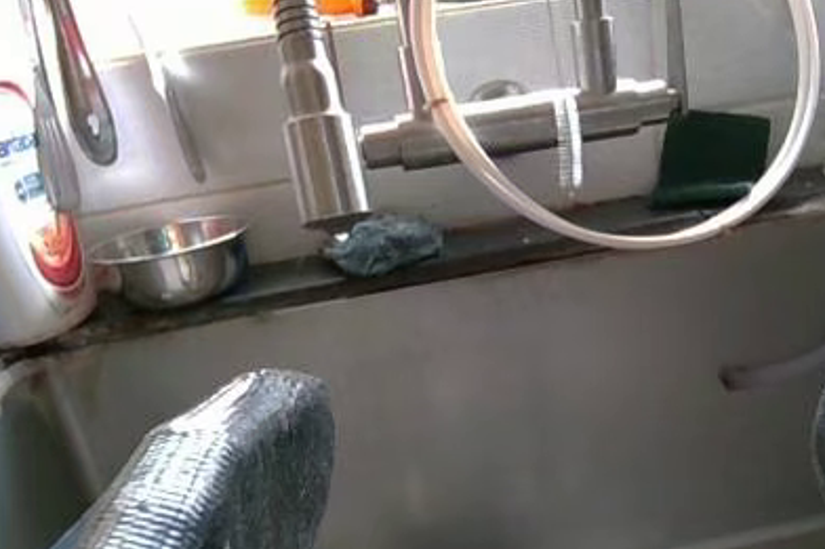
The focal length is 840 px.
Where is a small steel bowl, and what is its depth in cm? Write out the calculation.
Pixel: (186, 261)
Edges: (115, 278), (244, 249)
Span in the image = sqrt((244 - 115)**2 + (278 - 249)**2) = 132 px
Actual span ~ 6.8 cm
Distance from the camera = focal length * actual span / span in the image = 840 * 6.8 / 132 = 43.3 cm
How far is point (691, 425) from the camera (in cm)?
52.6
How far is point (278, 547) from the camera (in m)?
0.081
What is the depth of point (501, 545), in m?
0.530
